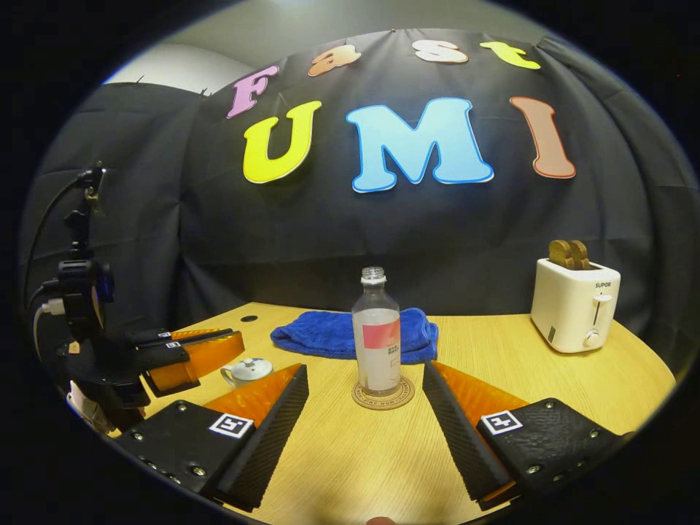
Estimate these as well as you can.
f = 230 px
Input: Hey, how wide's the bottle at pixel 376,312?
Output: About 6 cm, judging by the image.
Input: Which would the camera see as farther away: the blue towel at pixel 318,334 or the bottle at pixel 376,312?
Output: The blue towel is farther.
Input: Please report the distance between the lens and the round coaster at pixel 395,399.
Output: Depth: 28 cm.
